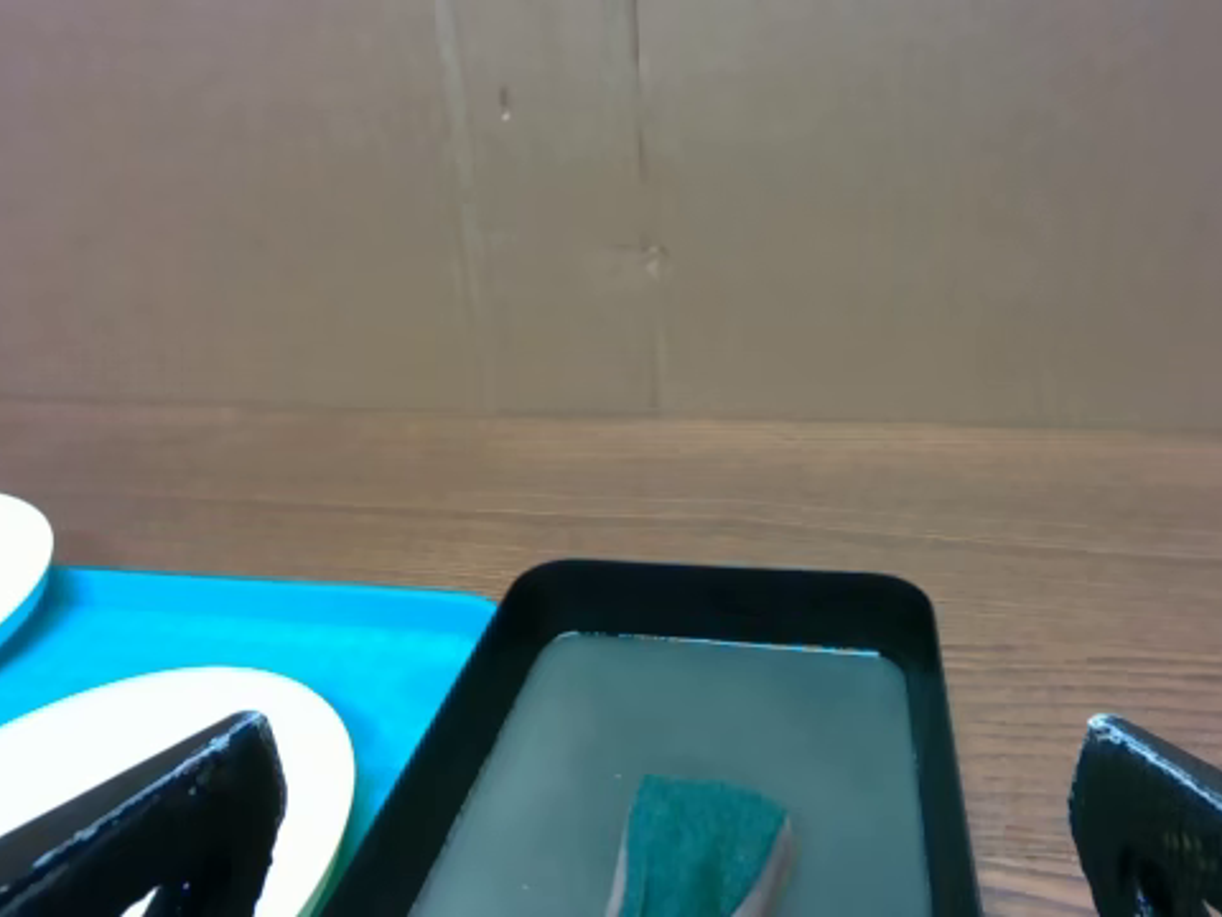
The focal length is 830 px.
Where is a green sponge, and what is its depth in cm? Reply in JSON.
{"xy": [706, 857], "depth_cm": 25.8}
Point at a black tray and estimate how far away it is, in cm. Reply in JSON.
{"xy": [574, 597], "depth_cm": 39.2}
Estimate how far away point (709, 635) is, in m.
0.391
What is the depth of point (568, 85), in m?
0.566
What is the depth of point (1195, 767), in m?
0.077
